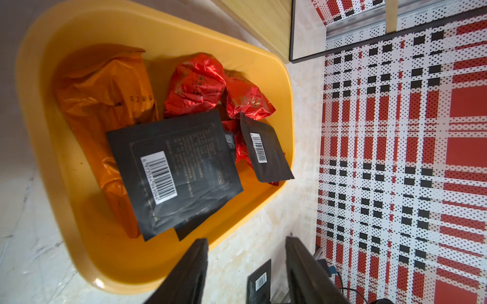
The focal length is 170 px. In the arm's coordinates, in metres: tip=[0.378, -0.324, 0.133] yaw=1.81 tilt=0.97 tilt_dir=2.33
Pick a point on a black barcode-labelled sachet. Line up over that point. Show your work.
Black barcode-labelled sachet: at (154, 162)
Going straight down, the gripper lands at: (176, 213)
Offset right in the picture ≈ -0.014 m
Offset up in the picture ≈ 0.040 m
Picture right, in the arm's axes = (cos(yaw), sin(yaw)) = (cos(1.81), sin(1.81)) = (-0.237, 0.972)
Picture up, in the arm's axes = (-sin(yaw), cos(yaw)) = (-0.972, -0.237)
Move = offset right × picture right + offset up × picture up = -0.014 × (-0.237, 0.972) + 0.040 × (-0.972, -0.237) = (-0.036, -0.023) m
Target = tip + move = (0.378, -0.324) + (-0.036, -0.023) = (0.342, -0.347) m
Length of the move = √((-0.036)² + (-0.023)²) = 0.043 m
Already lined up (within 0.02 m)? 0.043 ≥ 0.02, so no
